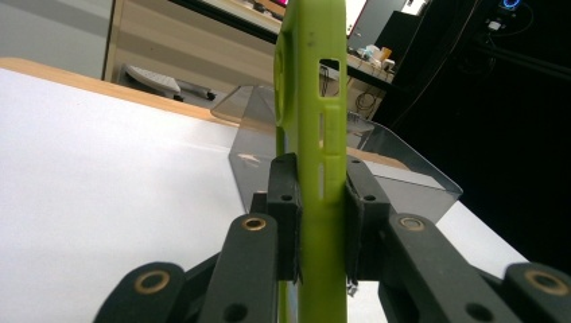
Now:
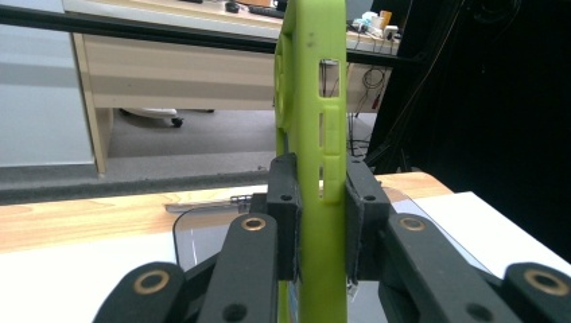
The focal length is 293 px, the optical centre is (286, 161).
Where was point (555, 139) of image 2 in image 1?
[502, 177]
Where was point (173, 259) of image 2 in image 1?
[221, 136]
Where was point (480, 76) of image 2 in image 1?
[454, 116]
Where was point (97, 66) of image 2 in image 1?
[128, 24]
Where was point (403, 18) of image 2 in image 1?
[400, 57]
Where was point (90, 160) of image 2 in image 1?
hidden
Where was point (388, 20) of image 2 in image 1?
[387, 56]
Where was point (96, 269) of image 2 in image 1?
[171, 124]
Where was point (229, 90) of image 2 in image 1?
[239, 78]
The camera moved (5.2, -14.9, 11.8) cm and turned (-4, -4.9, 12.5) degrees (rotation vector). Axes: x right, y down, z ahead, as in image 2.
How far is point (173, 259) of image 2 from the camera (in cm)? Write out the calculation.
Same point in image 1: (221, 136)
Lens distortion: small
Corrected for the turn = (221, 136) rotated by (4, 4.9, -12.5) degrees = (240, 128)
Shift in y = 128 - 259 = -131 px
Pixels from centre = 128 - 161 = -33 px
Depth = (focal length * move down - pixels from centre * move ahead) / shift = (293 * (-14.9) - (-33) * 11.8) / (-131) = (-4365.7 - (-389.4)) / (-131) = -3976.3 / (-131) = 30.4 cm
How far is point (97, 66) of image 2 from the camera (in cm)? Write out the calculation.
Same point in image 1: (128, 24)
Lens distortion: small
Corrected for the turn = (128, 24) rotated by (4, 4.9, -12.5) degrees = (127, 40)
Shift in x = 127 - 97 = 30 px
Pixels from centre = 127 - 286 = -159 px
Depth = (focal length * move right - pixels from centre * move ahead) / shift = (293 * 5.2 - (-159) * 11.8) / 30 = (1523.6 - (-1876.2)) / 30 = 3399.8 / 30 = 113.3 cm
